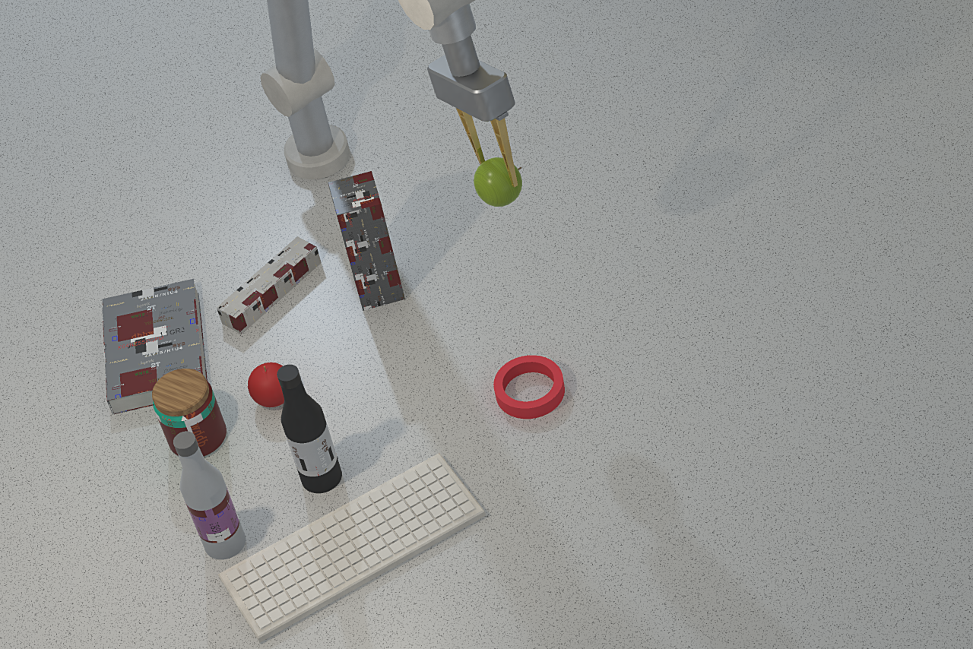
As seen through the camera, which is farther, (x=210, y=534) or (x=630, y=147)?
(x=630, y=147)

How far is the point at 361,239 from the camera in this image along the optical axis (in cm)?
297.5

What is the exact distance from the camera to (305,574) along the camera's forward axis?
2.736 metres

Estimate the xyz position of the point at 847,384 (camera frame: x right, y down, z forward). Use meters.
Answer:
(0.517, 0.086, 2.849)

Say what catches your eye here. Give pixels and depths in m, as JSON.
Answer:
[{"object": "bottle", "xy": [208, 501], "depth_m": 2.699}]

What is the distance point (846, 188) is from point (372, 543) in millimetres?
957

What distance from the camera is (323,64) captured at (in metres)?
3.185

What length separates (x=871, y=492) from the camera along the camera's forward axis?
8.911 ft

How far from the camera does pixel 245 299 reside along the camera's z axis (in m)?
3.081

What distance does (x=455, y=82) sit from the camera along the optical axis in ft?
8.855

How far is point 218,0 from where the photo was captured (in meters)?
3.667

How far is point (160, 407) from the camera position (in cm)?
285.4

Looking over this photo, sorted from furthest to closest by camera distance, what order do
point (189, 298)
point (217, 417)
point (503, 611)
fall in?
1. point (189, 298)
2. point (217, 417)
3. point (503, 611)

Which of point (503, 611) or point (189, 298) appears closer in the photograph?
point (503, 611)

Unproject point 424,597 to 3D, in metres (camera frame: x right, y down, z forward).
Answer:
(-0.084, 0.371, 2.703)

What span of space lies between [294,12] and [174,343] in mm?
537

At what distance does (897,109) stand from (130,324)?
1272 mm

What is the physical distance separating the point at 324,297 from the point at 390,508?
1.491 feet
